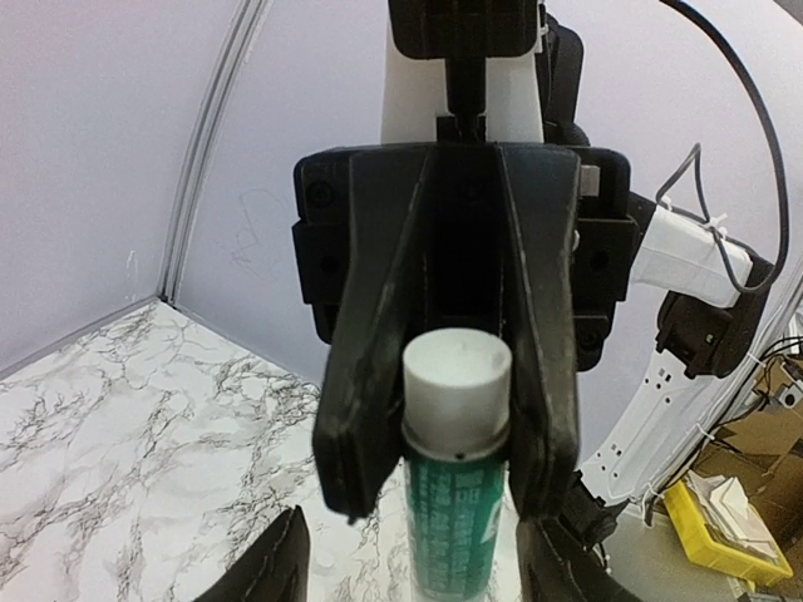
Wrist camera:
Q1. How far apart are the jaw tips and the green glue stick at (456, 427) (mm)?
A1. 49 mm

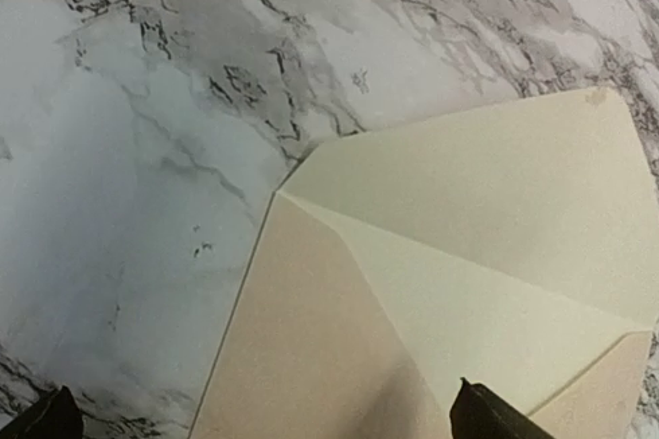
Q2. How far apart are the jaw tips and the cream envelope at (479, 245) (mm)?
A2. 80 mm

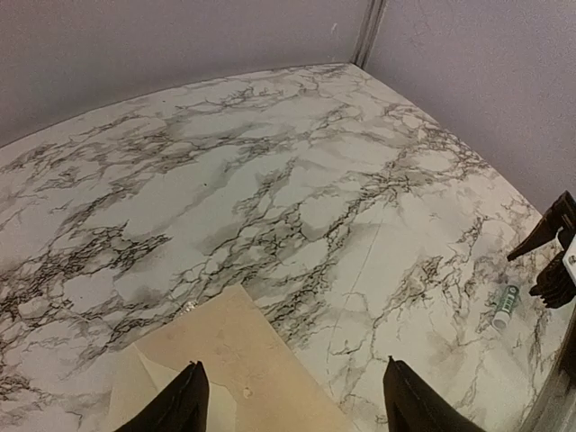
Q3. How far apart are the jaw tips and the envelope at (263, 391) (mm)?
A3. 150 mm

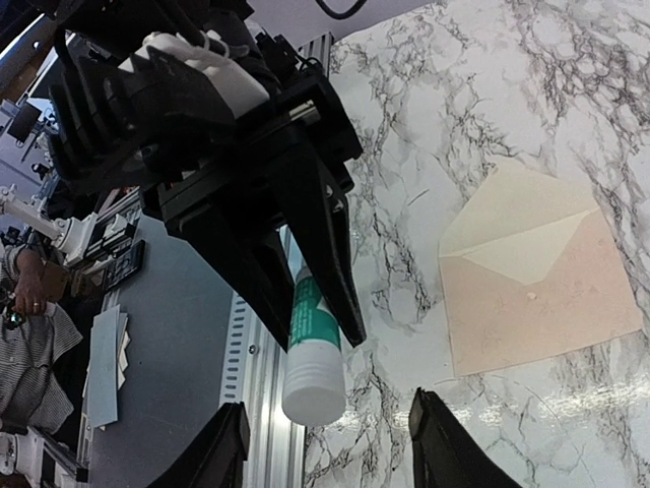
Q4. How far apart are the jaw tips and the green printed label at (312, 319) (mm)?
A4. 39 mm

